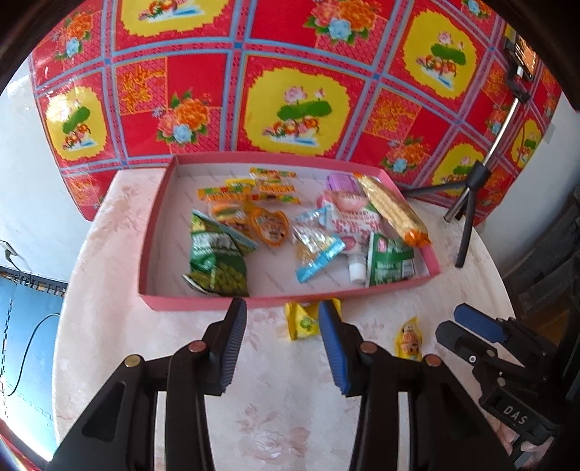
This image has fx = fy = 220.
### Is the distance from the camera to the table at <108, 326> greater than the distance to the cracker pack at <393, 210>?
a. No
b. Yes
a

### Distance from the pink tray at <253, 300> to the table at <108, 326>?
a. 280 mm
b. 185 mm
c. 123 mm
c

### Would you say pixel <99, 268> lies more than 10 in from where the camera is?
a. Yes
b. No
b

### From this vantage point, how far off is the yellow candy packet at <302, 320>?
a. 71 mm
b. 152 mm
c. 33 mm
b

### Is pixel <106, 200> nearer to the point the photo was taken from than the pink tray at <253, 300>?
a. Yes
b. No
b

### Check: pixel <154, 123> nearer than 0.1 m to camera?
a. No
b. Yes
a

